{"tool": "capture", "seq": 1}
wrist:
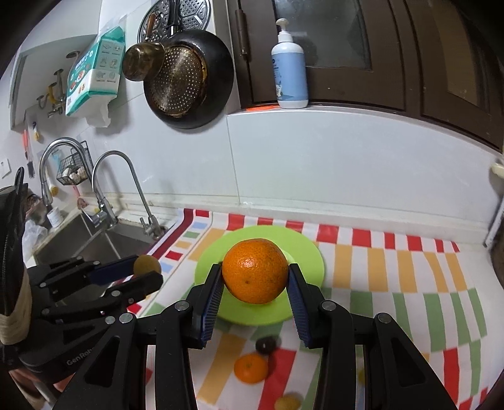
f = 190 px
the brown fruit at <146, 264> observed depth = 5.9 inches
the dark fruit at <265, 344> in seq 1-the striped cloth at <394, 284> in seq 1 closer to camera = the dark fruit
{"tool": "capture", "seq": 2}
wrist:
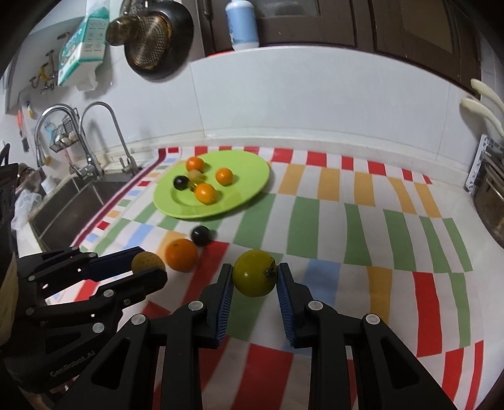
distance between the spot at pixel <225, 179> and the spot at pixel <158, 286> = 9.2 inches
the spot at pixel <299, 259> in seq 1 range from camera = 12.9 inches
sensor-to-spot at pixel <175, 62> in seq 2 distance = 12.1 inches
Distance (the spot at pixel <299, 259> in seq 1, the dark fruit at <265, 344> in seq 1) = 6.5 inches
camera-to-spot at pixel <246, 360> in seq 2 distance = 5.5 inches
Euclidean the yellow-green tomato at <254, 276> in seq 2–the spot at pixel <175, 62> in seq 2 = 18.5 inches
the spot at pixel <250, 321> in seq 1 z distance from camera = 9.3 inches
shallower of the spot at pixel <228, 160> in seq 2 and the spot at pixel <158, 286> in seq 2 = the spot at pixel <158, 286> in seq 2
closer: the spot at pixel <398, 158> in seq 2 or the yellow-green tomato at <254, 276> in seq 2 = the yellow-green tomato at <254, 276> in seq 2
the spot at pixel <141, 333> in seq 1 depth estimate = 2.4 inches
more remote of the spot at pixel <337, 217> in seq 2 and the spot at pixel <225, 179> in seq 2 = the spot at pixel <225, 179> in seq 2
